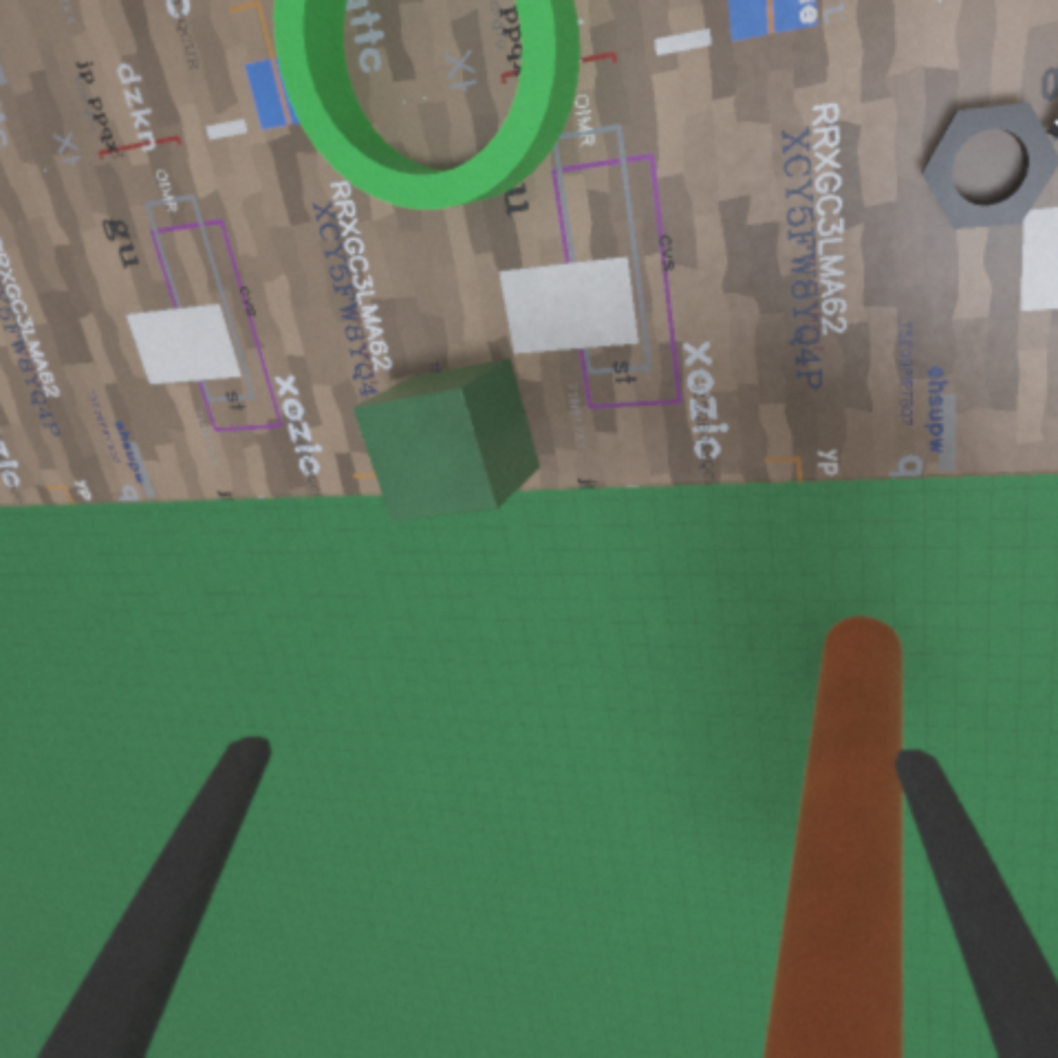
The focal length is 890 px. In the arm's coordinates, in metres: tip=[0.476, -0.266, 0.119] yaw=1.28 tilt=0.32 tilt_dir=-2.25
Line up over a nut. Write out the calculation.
Nut: pixel (1026, 181)
Spot straight below the gripper: (751, 420)
Offset right in the picture ≈ 0.072 m
Offset up in the picture ≈ 0.086 m
Picture right, in the arm's axes = (cos(yaw), sin(yaw)) = (cos(1.28), sin(1.28)) = (0.287, 0.958)
Picture up, in the arm's axes = (-sin(yaw), cos(yaw)) = (-0.958, 0.287)
Move = offset right × picture right + offset up × picture up = 0.072 × (0.287, 0.958) + 0.086 × (-0.958, 0.287) = (-0.062, 0.094) m
Target = tip + move = (0.476, -0.266) + (-0.062, 0.094) = (0.414, -0.172) m
Distance to move = √((-0.062)² + 0.094²) = 0.113 m
Lined up already (within 0.02 m)? 0.113 ≥ 0.02, so no
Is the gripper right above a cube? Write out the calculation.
Cube: pixel (448, 441)
Spot straight below the gripper: (751, 420)
Offset right in the picture ≈ -0.098 m
Offset up in the picture ≈ -0.006 m
Picture right, in the arm's axes = (cos(yaw), sin(yaw)) = (cos(1.28), sin(1.28)) = (0.287, 0.958)
Picture up, in the arm's axes = (-sin(yaw), cos(yaw)) = (-0.958, 0.287)
Move = offset right × picture right + offset up × picture up = -0.098 × (0.287, 0.958) + (-0.006) × (-0.958, 0.287) = (-0.022, -0.096) m
Target = tip + move = (0.476, -0.266) + (-0.022, -0.096) = (0.454, -0.362) m
Distance to move = √((-0.022)² + (-0.096)²) = 0.098 m
Lined up (within 0.02 m)? 0.098 ≥ 0.02, so no
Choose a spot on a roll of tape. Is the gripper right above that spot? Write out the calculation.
Roll of tape: pixel (378, 159)
Spot straight below the gripper: (751, 420)
Offset right in the picture ≈ -0.133 m
Offset up in the picture ≈ 0.082 m
Picture right, in the arm's axes = (cos(yaw), sin(yaw)) = (cos(1.28), sin(1.28)) = (0.287, 0.958)
Picture up, in the arm's axes = (-sin(yaw), cos(yaw)) = (-0.958, 0.287)
Move = offset right × picture right + offset up × picture up = -0.133 × (0.287, 0.958) + 0.082 × (-0.958, 0.287) = (-0.117, -0.104) m
Target = tip + move = (0.476, -0.266) + (-0.117, -0.104) = (0.359, -0.370) m
Distance to move = √((-0.117)² + (-0.104)²) = 0.157 m
Lined up (within 0.02 m)? 0.157 ≥ 0.02, so no
